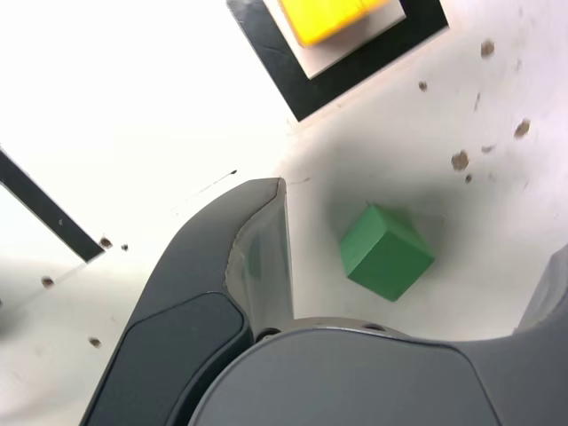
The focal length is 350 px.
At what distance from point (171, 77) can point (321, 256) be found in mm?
154

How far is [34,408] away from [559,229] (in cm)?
48.1

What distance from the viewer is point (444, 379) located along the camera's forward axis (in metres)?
0.052

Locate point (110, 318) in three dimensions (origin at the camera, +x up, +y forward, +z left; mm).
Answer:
(-86, 283, 140)

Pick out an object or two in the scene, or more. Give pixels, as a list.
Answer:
- yellow cube (327, 18)

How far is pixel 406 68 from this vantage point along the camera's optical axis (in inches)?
7.81

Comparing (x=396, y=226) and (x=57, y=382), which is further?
(x=57, y=382)

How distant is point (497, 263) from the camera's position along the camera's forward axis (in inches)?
10.03

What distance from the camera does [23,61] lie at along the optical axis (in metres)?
0.199

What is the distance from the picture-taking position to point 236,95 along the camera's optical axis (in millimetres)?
206

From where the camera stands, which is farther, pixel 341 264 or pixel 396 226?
pixel 341 264

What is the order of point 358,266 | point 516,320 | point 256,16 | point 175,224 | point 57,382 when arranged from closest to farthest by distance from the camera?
point 256,16 < point 358,266 < point 175,224 < point 516,320 < point 57,382

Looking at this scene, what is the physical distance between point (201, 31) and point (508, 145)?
0.651 ft

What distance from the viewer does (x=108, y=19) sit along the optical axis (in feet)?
0.620

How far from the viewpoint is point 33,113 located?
21.1cm

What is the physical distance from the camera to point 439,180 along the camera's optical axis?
8.96 inches

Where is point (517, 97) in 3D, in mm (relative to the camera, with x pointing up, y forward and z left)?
(69, 204, -141)

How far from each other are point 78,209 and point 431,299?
0.270m
